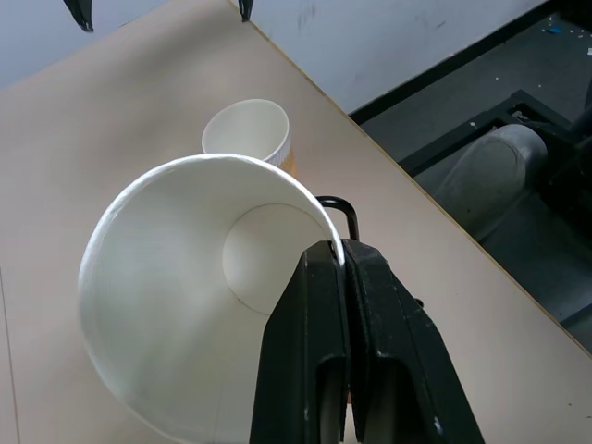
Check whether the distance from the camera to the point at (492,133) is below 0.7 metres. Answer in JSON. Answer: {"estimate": true}
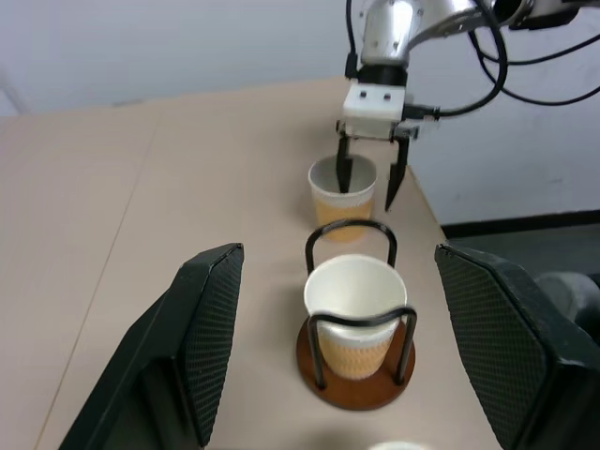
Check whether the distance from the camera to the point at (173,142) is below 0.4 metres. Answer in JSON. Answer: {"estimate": false}
